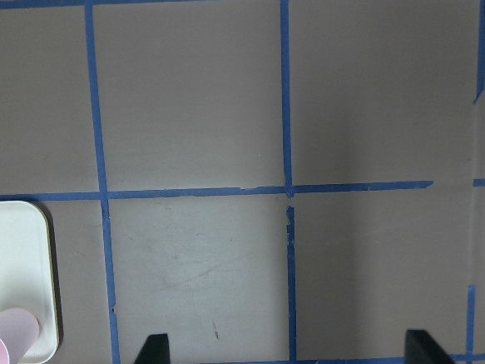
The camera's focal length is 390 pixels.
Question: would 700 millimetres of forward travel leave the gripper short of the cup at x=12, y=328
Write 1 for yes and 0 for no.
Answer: 0

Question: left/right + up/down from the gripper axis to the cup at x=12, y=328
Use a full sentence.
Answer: The gripper should go 307 millimetres to the left and 129 millimetres down.

